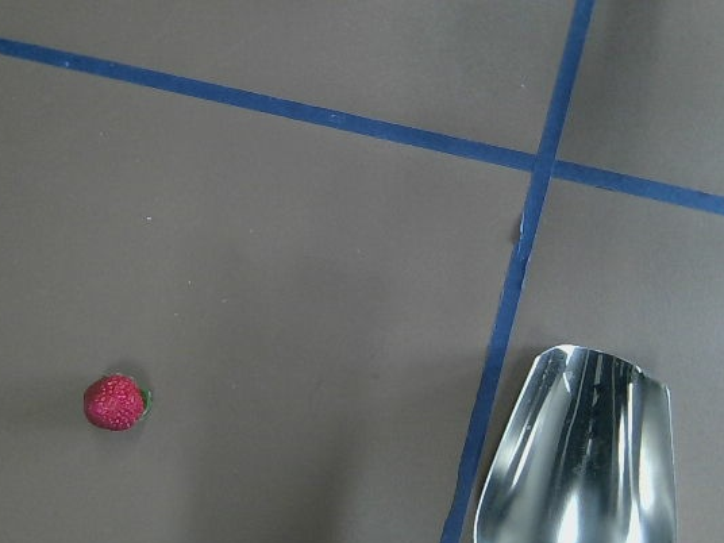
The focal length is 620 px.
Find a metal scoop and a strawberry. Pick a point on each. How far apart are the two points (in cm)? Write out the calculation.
Metal scoop: pixel (578, 513), depth ≈ 32.7 cm
Strawberry: pixel (115, 403), depth ≈ 34.1 cm
Difference in the image plane ≈ 25.4 cm
Depth difference = 34.1 - 32.7 = 1.4 cm
Straight-line distance = √(difference in the image plane² + depth difference²) = √(25.4² + 1.4²) = 25.4 cm
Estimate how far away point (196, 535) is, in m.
0.360
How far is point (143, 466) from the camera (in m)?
0.364
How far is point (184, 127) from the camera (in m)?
0.369
